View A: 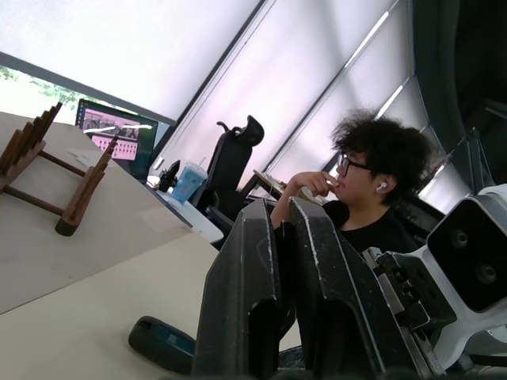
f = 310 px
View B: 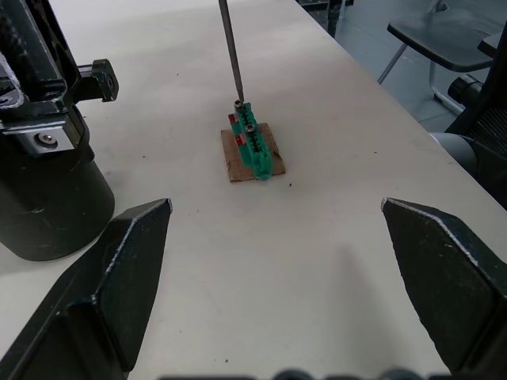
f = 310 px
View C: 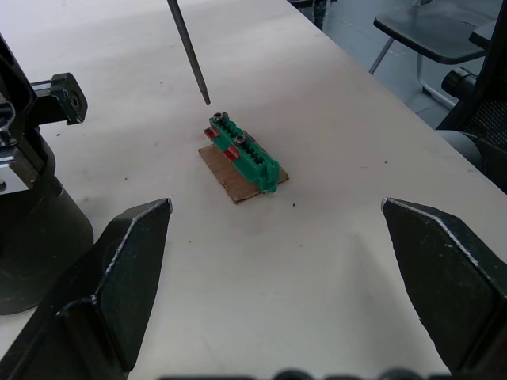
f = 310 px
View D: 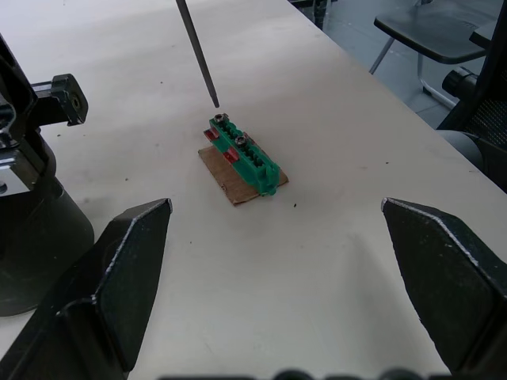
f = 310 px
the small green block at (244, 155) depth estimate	13 centimeters
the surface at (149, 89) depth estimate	20 centimeters
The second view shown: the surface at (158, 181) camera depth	16 centimeters
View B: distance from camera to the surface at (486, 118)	47 centimeters
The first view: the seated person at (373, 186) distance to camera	84 centimeters
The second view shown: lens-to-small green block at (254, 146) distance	15 centimeters
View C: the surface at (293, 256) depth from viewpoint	12 centimeters
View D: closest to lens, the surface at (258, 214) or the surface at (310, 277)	the surface at (310, 277)
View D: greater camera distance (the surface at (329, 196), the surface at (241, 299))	the surface at (329, 196)
